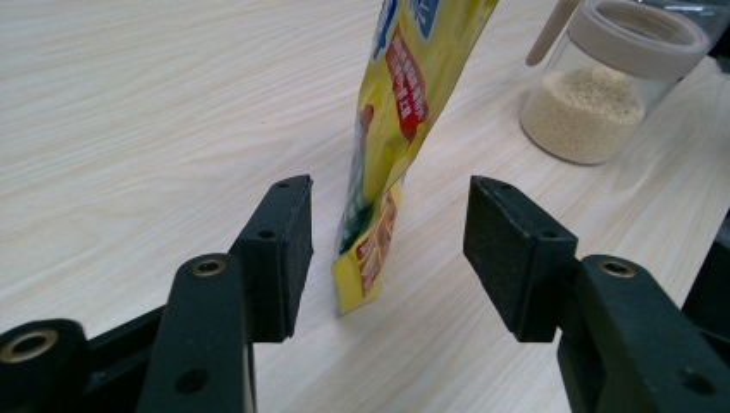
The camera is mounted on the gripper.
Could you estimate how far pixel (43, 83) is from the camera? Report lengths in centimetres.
26.3 centimetres
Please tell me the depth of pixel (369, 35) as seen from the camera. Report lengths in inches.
14.6 inches
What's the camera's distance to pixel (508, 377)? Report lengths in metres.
0.176 metres
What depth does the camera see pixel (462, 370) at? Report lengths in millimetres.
175 millimetres
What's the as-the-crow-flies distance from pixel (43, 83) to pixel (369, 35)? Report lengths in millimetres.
269 millimetres
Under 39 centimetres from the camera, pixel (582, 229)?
yes
